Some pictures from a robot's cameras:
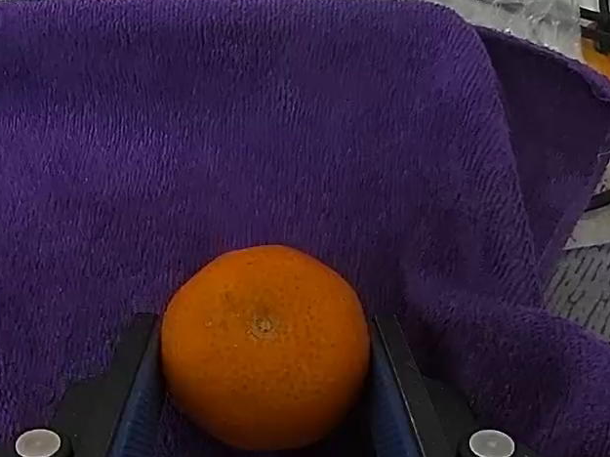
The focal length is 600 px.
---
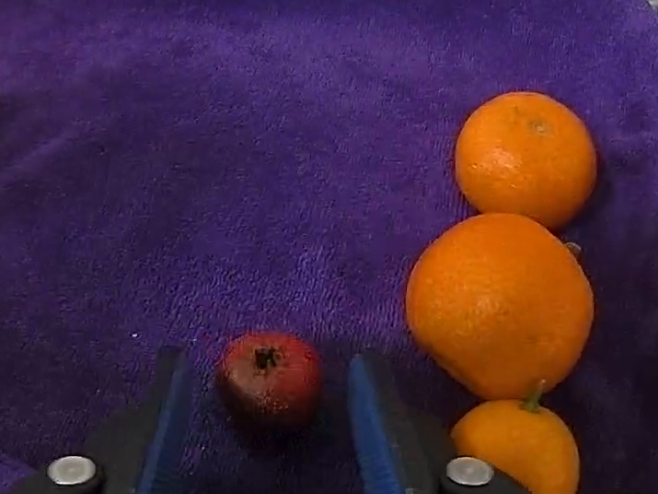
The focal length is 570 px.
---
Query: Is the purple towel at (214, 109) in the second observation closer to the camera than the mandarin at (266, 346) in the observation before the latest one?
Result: nope
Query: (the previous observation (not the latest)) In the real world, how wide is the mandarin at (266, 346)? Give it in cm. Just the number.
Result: 3.7
